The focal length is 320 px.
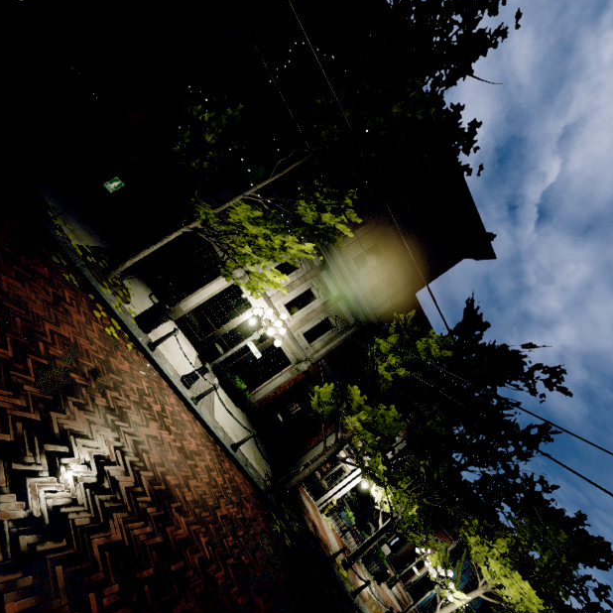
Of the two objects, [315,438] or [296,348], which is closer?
[296,348]

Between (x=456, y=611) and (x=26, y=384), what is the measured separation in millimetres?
39592

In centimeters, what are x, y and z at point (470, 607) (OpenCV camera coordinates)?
(1458, 2666, 2819)

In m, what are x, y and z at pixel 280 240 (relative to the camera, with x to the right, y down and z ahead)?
(-0.68, -1.73, 8.28)

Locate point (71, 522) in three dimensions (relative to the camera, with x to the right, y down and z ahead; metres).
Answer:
(-2.69, 2.47, 3.62)

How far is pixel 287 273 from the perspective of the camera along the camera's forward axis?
45.3 ft

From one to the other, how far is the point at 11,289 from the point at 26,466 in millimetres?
3144

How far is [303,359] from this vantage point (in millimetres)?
14120

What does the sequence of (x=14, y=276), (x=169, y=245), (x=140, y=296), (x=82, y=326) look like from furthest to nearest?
(x=169, y=245) → (x=140, y=296) → (x=82, y=326) → (x=14, y=276)

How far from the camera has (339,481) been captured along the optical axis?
1653cm

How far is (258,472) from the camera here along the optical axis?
10693 millimetres

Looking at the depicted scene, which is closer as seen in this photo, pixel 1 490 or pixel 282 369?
pixel 1 490

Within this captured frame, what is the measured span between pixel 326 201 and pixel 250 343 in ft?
15.7

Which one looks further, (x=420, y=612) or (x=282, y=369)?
(x=420, y=612)

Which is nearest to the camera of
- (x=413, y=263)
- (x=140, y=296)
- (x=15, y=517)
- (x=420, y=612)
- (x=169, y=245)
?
(x=15, y=517)

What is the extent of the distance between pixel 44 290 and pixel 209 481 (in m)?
5.36

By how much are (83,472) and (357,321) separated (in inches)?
472

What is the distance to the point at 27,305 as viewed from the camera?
17.4ft

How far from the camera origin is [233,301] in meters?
13.3

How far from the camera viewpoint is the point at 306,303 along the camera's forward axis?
14235 millimetres

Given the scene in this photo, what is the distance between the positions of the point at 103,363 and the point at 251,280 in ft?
13.1

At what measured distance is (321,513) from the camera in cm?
1582

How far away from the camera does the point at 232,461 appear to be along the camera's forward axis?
949 centimetres
